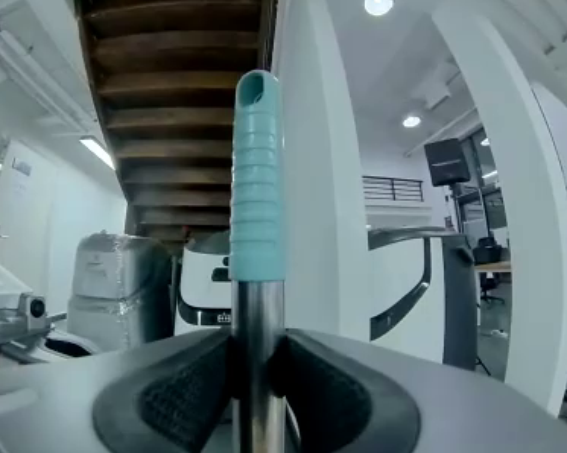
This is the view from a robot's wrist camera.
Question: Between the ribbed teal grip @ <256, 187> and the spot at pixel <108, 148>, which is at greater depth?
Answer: The spot at pixel <108, 148>

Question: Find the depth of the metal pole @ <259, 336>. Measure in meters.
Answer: 0.09 m

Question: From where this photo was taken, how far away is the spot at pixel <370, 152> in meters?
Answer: 6.70 m

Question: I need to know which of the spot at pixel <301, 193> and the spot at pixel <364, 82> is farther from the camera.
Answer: The spot at pixel <364, 82>

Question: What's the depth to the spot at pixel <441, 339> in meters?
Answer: 0.87 m

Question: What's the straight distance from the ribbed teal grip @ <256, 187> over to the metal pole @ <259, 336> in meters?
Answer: 0.06 m

